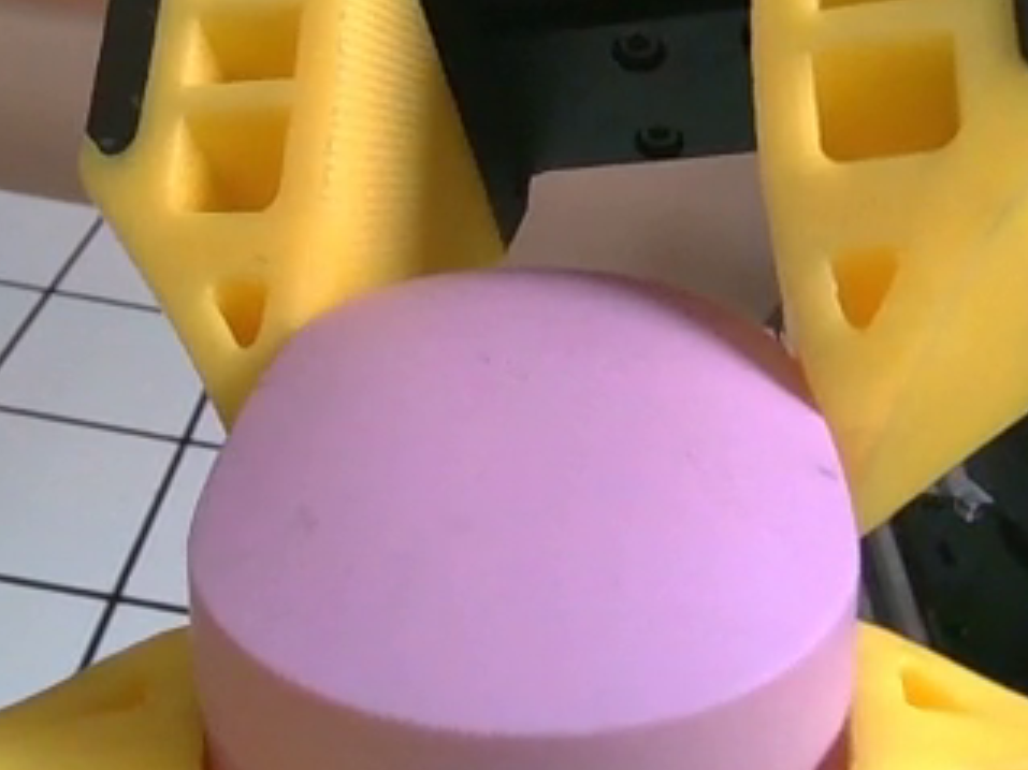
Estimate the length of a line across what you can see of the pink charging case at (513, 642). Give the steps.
Real size ≈ 3.6 cm
Opposite edges: (194, 642), (855, 642)
Size in the image = 855 − 194 = 661 px
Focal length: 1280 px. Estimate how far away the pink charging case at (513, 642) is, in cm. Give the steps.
Distance from the camera = focal length × real size / size in the image = 1280 × 3.6 / 661 = 7.0 cm
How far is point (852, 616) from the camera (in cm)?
7.1
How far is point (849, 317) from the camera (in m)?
0.093
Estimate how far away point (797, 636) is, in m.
0.067
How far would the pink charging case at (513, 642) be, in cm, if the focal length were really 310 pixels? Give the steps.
Distance from the camera = focal length × real size / size in the image = 310 × 3.6 / 661 = 1.7 cm
